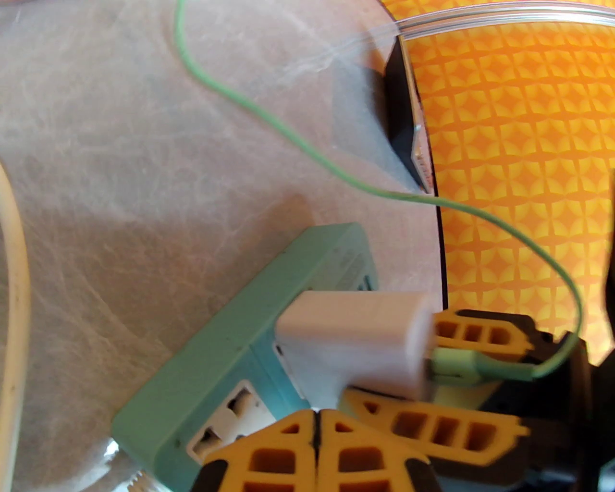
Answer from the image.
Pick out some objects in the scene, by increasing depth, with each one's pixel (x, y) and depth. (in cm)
green power strip: [157, 427]; 7.8 cm
orange patterned cloth: [520, 120]; 44.2 cm

